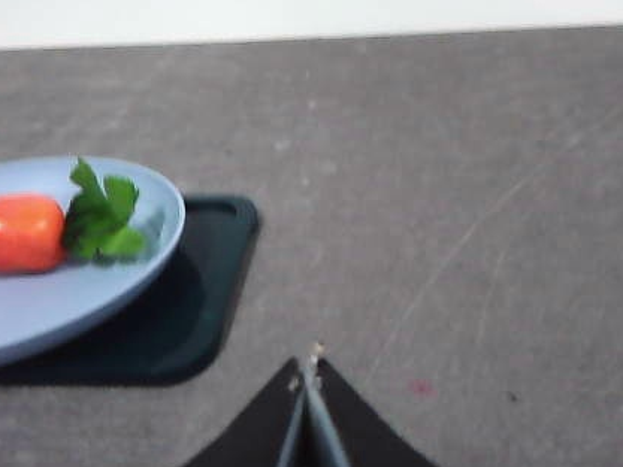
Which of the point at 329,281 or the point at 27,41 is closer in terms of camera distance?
the point at 329,281

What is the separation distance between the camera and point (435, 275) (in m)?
0.36

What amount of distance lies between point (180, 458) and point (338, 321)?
0.342ft

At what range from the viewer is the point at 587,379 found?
29.1 cm

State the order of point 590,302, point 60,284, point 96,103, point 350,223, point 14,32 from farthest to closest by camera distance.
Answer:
point 14,32 → point 96,103 → point 350,223 → point 60,284 → point 590,302

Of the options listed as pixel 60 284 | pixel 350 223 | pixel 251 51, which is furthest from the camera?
pixel 251 51

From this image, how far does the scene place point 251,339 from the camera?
0.33 metres

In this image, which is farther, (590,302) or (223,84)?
(223,84)

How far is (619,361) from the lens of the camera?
298 mm

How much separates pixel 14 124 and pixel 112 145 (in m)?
0.12

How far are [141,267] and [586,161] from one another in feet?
0.99

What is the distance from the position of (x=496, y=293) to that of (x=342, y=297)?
7.8 centimetres

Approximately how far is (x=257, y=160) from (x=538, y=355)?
0.862 feet

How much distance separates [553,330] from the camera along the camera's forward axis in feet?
1.04

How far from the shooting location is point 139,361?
1.018 feet

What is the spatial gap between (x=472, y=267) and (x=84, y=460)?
21.5cm

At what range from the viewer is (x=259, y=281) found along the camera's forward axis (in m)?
0.37

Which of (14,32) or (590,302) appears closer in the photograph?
(590,302)

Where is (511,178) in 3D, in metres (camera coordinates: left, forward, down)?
(-0.132, 0.446, -0.036)

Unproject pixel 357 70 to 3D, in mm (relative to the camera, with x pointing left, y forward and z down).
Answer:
(-44, 646, -156)

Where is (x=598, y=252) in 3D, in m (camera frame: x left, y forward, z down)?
(-0.155, 0.368, 0.011)

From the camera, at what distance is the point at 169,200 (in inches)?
15.12

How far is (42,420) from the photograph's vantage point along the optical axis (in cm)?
29.2
